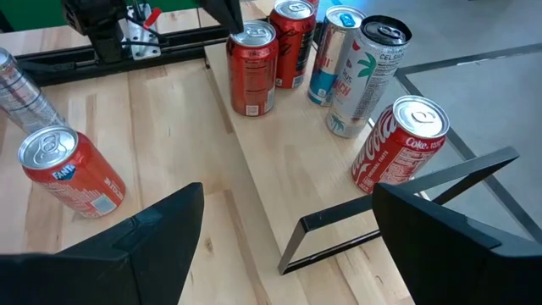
Prompt: If a vertical line is drawn on the image halfway between the blue Red Bull can @ (343,18) and the red cola can @ (252,45), is the red cola can @ (252,45) to its left or right?
Options: left | right
Response: left

Prompt: To separate the blue Red Bull can @ (343,18) from the gripper, is it good advice to move the blue Red Bull can @ (343,18) toward the camera image's right?
Options: no | yes
Response: yes

